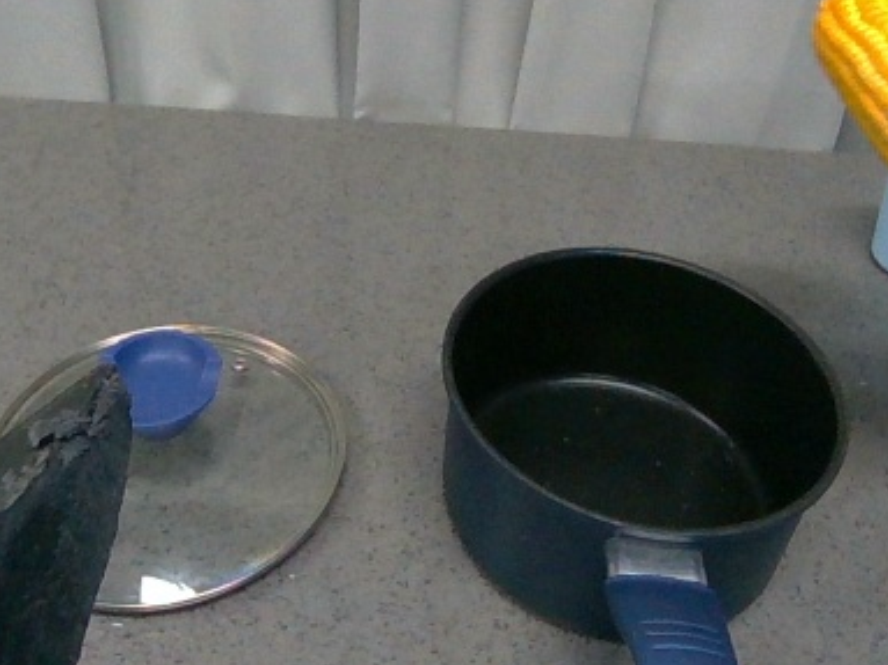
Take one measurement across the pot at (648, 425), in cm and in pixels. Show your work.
Actual size ≈ 13.4 cm
Opposite edges: (446, 453), (784, 545)
Size in pixels = √((784 − 446)² + (545 − 453)²) = 350 px
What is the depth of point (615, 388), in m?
0.487
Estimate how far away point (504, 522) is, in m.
0.362
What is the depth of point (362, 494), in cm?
42.9
